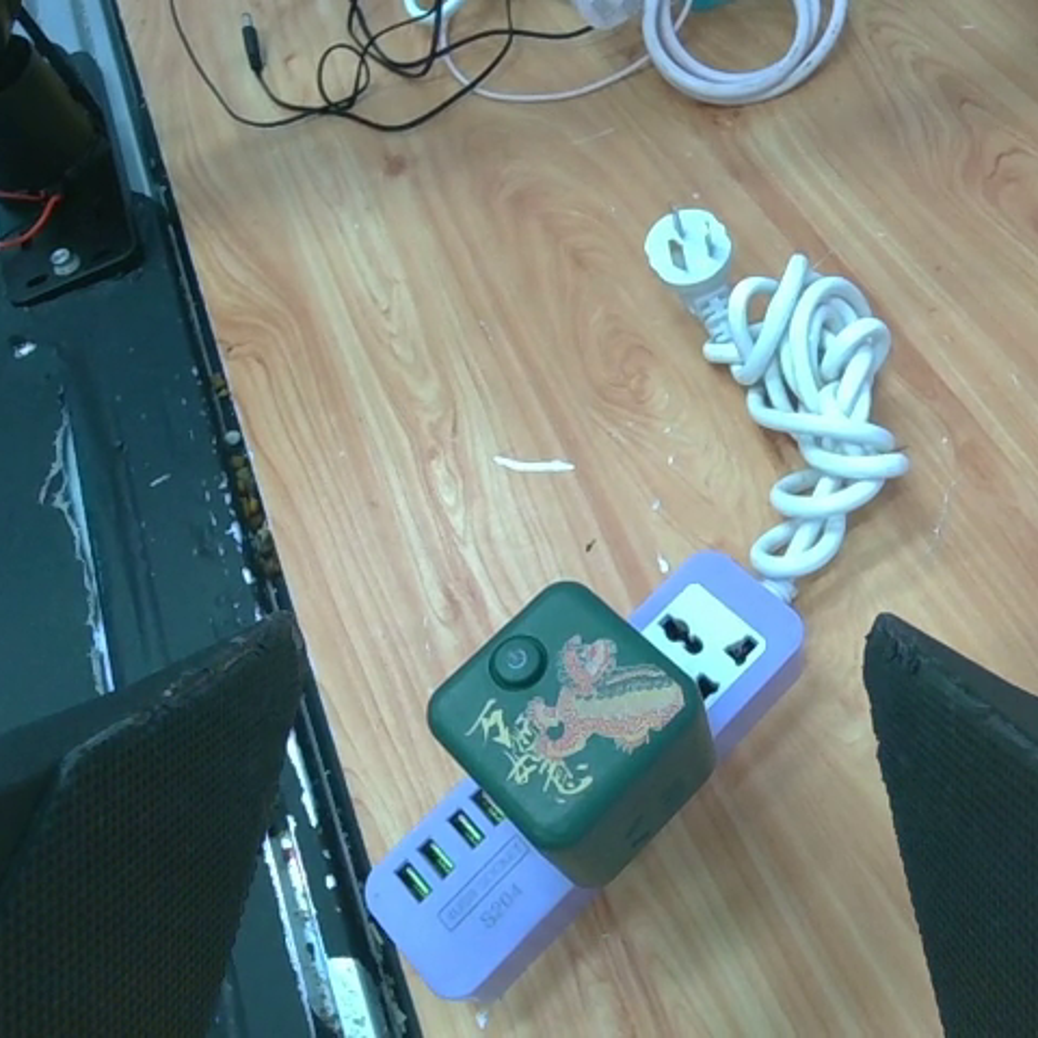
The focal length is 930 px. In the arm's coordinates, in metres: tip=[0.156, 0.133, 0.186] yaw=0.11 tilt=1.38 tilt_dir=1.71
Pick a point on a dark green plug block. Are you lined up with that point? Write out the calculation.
Dark green plug block: pixel (567, 714)
Where the gripper would land if it went straight down: (638, 774)
Gap right in the picture ≈ -0.017 m
Gap up in the picture ≈ 0.015 m
Picture right, in the arm's axes = (cos(yaw), sin(yaw)) = (cos(0.11), sin(0.11)) = (0.994, 0.110)
Picture up, in the arm's axes = (-sin(yaw), cos(yaw)) = (-0.110, 0.994)
Move = gap right × picture right + gap up × picture up = -0.017 × (0.994, 0.110) + 0.015 × (-0.110, 0.994) = (-0.019, 0.013) m
Goal = tip + move = (0.156, 0.133) + (-0.019, 0.013) = (0.137, 0.146) m
Distance to move = √((-0.019)² + 0.013²) = 0.023 m
Lined up (within 0.02 m)? 0.023 ≥ 0.02, so no
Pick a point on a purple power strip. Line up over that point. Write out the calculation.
Purple power strip: pixel (470, 930)
Where the gripper would land if it went straight down: (638, 774)
Gap right in the picture ≈ -0.056 m
Gap up in the picture ≈ -0.030 m
Picture right, in the arm's axes = (cos(yaw), sin(yaw)) = (cos(0.11), sin(0.11)) = (0.994, 0.110)
Picture up, in the arm's axes = (-sin(yaw), cos(yaw)) = (-0.110, 0.994)
Move = gap right × picture right + gap up × picture up = -0.056 × (0.994, 0.110) + (-0.030) × (-0.110, 0.994) = (-0.052, -0.036) m
Goal = tip + move = (0.156, 0.133) + (-0.052, -0.036) = (0.104, 0.097) m
Distance to move = √((-0.052)² + (-0.036)²) = 0.063 m
Lined up to begin with (within 0.02 m)? 0.063 ≥ 0.02, so no
